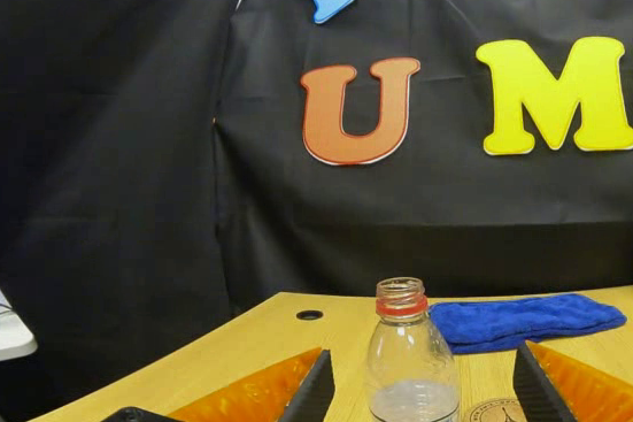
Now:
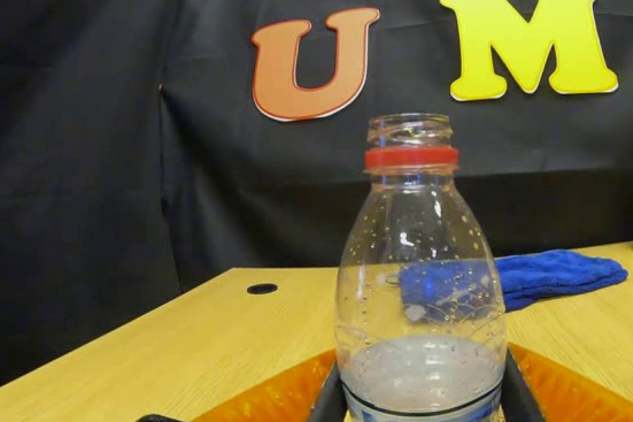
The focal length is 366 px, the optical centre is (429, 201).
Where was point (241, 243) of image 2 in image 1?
[289, 269]
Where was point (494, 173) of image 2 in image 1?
[518, 223]
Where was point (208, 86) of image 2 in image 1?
[260, 125]
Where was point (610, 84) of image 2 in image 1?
[630, 141]
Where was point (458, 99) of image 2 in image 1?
[490, 153]
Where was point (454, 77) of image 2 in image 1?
[487, 132]
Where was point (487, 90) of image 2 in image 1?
[517, 145]
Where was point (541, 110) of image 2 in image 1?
[565, 165]
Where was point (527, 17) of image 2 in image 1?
[557, 75]
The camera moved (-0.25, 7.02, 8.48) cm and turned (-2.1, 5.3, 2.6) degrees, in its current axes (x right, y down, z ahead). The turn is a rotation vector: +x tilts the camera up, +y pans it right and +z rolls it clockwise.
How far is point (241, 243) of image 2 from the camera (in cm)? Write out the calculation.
Same point in image 1: (289, 269)
Lens distortion: too large to triangulate
Depth by eye ~ 69.8 cm
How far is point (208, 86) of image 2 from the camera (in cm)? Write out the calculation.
Same point in image 1: (260, 125)
Lens distortion: too large to triangulate
Depth by eye ~ 65.9 cm
